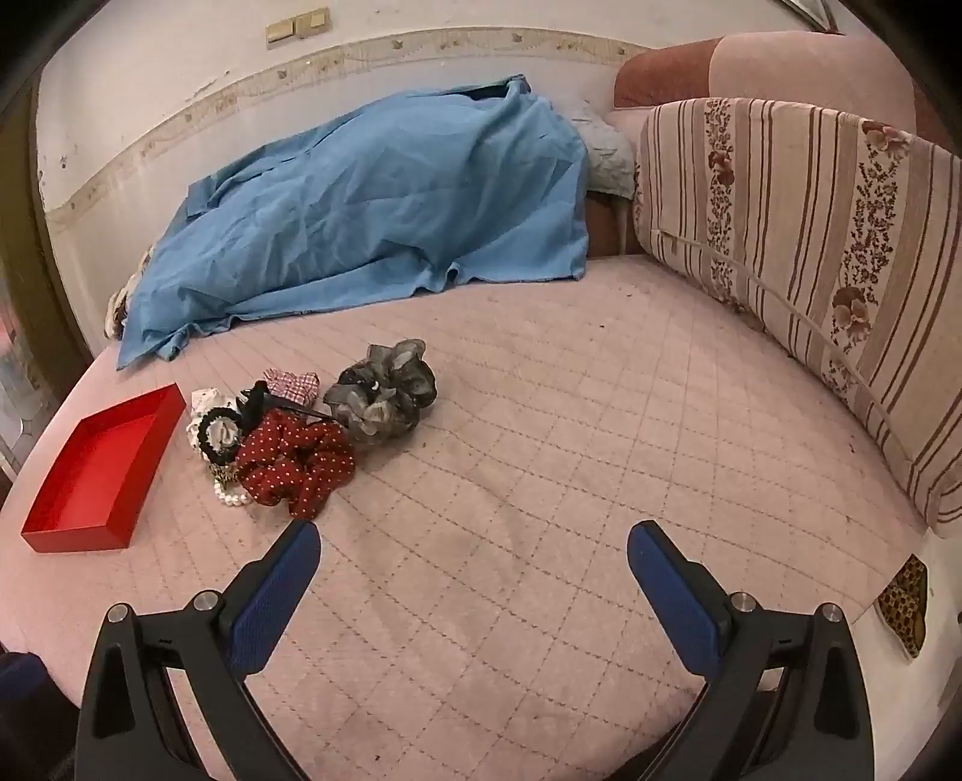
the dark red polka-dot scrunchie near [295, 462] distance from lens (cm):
24.5
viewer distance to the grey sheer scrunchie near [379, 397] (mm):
293
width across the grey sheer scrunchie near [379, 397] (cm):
9.1
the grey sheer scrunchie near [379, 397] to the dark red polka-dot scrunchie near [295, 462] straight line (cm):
8.6
